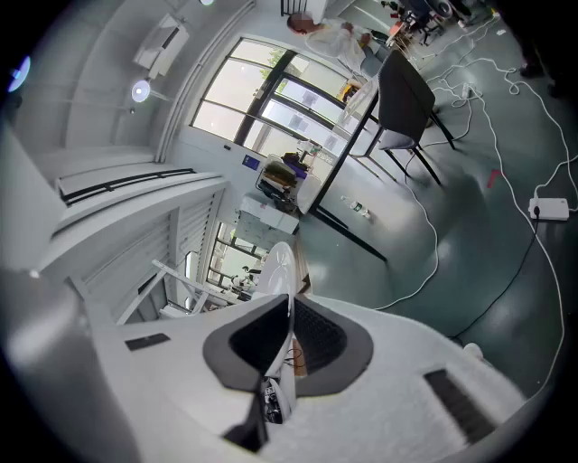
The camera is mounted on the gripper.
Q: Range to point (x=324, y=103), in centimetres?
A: 310.7 cm
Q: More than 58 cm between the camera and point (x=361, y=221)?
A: yes
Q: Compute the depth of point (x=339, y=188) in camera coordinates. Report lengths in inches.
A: 87.2 in
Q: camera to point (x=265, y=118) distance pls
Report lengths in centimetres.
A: 334.1 cm
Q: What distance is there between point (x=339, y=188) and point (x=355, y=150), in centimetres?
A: 103.8 cm
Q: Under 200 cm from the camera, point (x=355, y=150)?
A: yes
